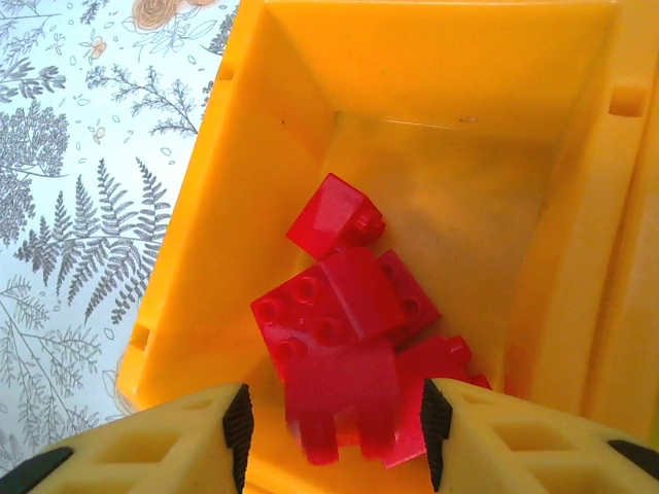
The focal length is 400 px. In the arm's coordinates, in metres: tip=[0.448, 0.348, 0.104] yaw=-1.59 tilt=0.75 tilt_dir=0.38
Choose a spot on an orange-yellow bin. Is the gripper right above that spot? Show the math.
Orange-yellow bin: at (258, 124)
Going straight down, the gripper lands at: (374, 385)
Offset right in the picture ≈ -0.035 m
Offset up in the picture ≈ 0.089 m
Picture right, in the arm's axes = (cos(yaw), sin(yaw)) = (cos(-1.59), sin(-1.59)) = (-0.019, -1.000)
Picture up, in the arm's axes = (-sin(yaw), cos(yaw)) = (1.000, -0.019)
Move = offset right × picture right + offset up × picture up = -0.035 × (-0.019, -1.000) + 0.089 × (1.000, -0.019) = (0.090, 0.033) m
Target = tip + move = (0.448, 0.348) + (0.090, 0.033) = (0.538, 0.381) m
Distance to move = √(0.090² + 0.033²) = 0.096 m
Lined up (within 0.02 m)? 0.096 ≥ 0.02, so no
